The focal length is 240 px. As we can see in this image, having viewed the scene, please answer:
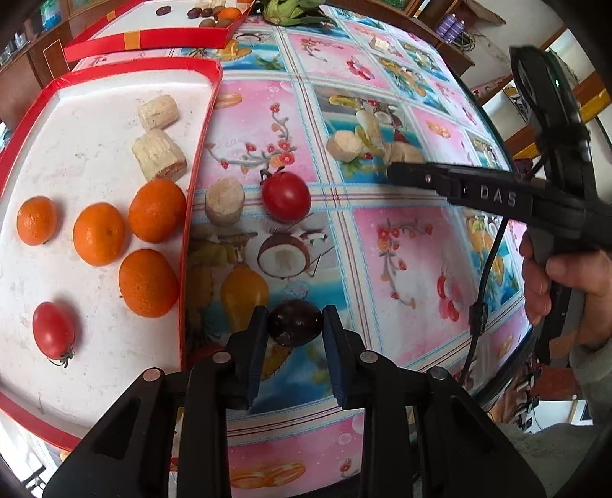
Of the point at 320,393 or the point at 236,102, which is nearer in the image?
the point at 320,393

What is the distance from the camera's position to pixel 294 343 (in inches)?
4.50

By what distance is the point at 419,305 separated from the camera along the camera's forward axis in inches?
6.65

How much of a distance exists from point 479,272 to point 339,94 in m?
0.249

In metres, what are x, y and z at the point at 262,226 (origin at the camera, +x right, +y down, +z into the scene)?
(-0.021, -0.016, 0.154)

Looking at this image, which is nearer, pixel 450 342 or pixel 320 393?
pixel 320 393

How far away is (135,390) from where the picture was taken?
54 mm

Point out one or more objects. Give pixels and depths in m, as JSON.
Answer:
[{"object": "desk", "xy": [401, 245], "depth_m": 0.180}, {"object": "cane stub", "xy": [223, 201], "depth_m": 0.127}, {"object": "dark plum", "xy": [294, 323], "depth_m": 0.111}]

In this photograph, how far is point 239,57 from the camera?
196mm

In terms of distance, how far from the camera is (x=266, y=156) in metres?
0.168

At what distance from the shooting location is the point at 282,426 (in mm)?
120

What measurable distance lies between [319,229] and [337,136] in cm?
7.9

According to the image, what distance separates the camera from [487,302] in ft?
0.632

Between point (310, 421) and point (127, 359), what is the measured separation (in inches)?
4.77

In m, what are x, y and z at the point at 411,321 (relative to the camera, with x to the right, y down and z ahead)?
(0.092, 0.056, 0.163)

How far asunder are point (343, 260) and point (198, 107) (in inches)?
6.82

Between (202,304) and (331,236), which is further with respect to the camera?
(331,236)

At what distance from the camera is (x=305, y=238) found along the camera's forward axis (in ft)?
0.522
